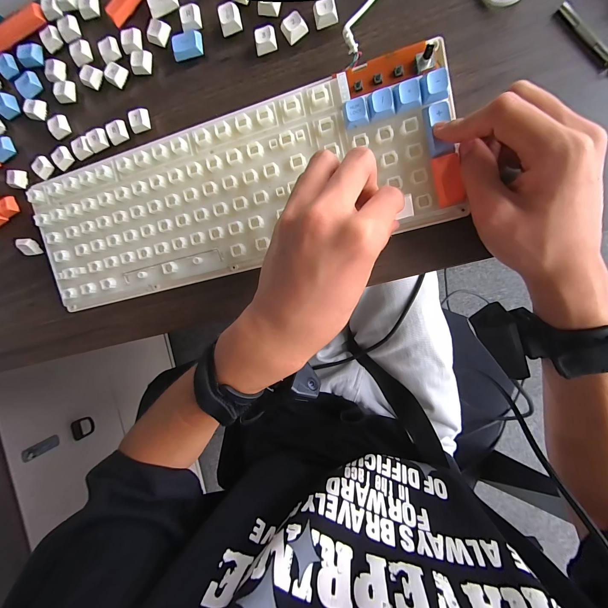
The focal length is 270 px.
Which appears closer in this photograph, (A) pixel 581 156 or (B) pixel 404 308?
(A) pixel 581 156

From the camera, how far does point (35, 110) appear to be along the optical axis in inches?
10.85

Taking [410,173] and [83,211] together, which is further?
[83,211]

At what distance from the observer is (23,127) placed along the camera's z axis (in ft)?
0.967

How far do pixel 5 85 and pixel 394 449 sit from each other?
0.593 meters

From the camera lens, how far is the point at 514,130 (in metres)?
0.156

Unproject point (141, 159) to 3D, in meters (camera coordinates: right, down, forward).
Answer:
(-0.146, -0.130, 0.243)

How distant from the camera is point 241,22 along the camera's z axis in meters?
0.238

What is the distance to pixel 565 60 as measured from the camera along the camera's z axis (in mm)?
203

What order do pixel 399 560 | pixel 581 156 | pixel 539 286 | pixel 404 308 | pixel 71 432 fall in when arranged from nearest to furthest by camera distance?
pixel 581 156 → pixel 539 286 → pixel 399 560 → pixel 404 308 → pixel 71 432

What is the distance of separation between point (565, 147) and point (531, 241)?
0.052 metres

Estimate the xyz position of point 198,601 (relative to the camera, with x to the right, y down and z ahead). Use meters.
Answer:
(-0.075, 0.213, 0.193)

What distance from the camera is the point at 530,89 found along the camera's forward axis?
16.3 centimetres

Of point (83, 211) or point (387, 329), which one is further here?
point (387, 329)

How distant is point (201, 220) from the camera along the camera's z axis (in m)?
0.242

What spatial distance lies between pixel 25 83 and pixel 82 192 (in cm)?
13.7

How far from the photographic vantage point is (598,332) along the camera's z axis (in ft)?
0.606

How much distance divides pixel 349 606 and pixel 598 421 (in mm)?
228

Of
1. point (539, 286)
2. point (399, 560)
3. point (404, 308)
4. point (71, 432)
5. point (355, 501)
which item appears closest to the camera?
point (539, 286)

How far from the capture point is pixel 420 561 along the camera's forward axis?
0.215 m

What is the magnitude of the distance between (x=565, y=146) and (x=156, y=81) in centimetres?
33.6

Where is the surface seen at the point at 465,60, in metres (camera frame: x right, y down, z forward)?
(0.129, -0.194, 0.216)

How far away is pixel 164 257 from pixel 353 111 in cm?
20.1
